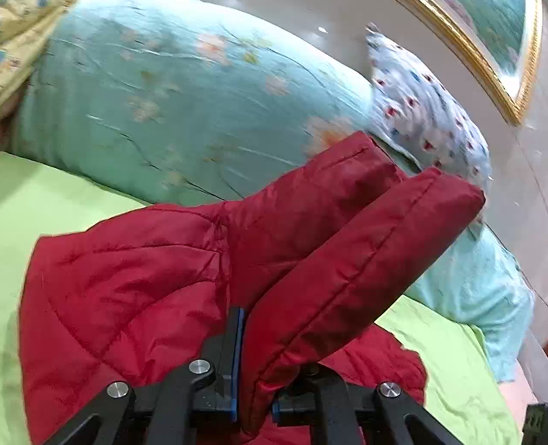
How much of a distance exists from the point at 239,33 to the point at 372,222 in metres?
0.398

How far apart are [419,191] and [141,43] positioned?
41.5 centimetres

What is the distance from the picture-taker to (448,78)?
572 mm

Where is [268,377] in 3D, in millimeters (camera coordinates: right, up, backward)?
(-1, -46, -70)

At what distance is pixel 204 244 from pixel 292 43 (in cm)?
37.7

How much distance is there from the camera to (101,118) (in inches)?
12.81

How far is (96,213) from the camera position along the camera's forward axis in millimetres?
333

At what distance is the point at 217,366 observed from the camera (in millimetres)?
76

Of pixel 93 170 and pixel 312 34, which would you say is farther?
pixel 312 34

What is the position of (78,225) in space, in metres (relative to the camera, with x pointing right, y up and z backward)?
(-0.269, 0.001, -0.299)

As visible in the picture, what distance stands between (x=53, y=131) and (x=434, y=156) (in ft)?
2.407

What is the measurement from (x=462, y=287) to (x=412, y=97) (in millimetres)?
618

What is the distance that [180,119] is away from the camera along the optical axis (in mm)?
353

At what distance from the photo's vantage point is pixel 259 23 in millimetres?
355

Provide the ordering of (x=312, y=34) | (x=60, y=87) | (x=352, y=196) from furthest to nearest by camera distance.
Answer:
(x=312, y=34), (x=60, y=87), (x=352, y=196)

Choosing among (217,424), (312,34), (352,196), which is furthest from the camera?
(312,34)

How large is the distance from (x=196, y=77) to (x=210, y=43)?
59 mm

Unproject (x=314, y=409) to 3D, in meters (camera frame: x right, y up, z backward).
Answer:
(0.013, -0.054, -0.063)

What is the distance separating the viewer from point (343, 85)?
0.392 meters

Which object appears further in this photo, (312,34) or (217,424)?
(312,34)

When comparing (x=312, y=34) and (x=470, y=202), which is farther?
(x=312, y=34)

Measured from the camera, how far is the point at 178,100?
0.341 meters

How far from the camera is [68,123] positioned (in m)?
0.314
